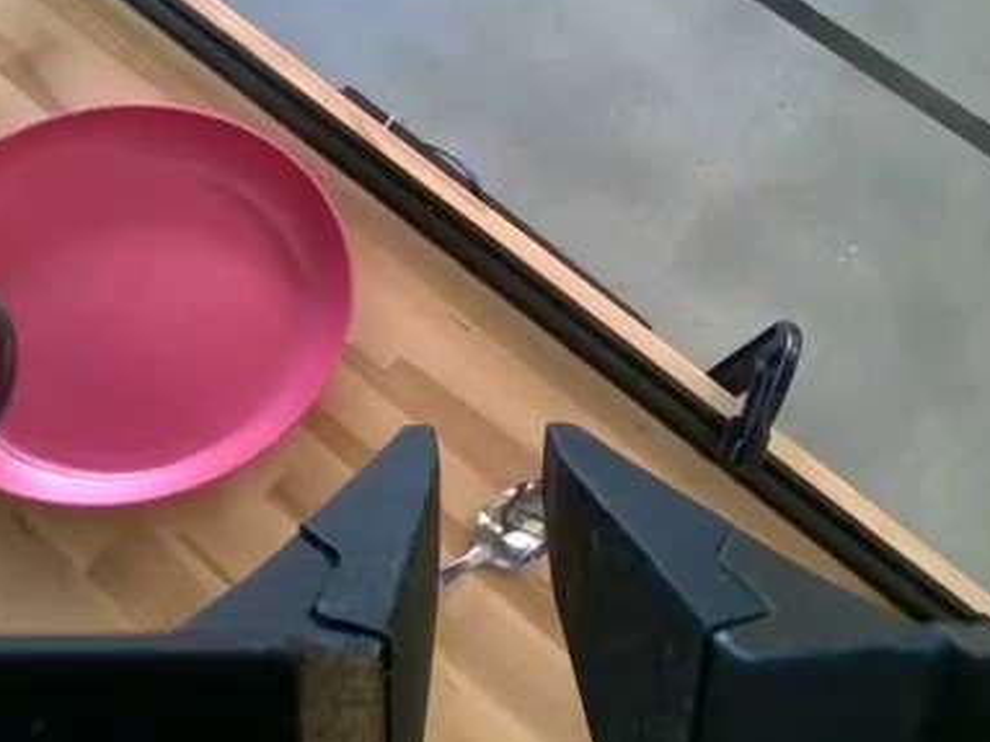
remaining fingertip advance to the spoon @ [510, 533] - 0.295 m.
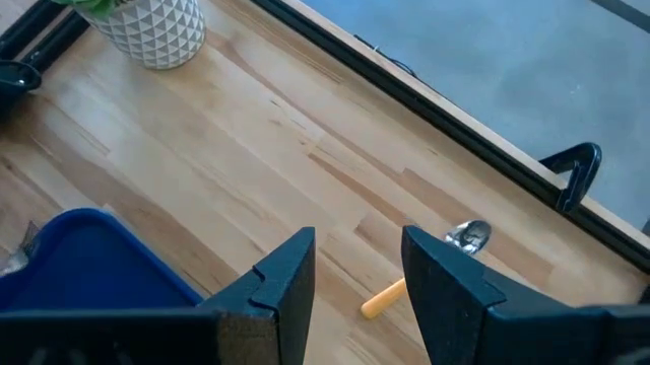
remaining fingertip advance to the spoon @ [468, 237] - 0.267 m.
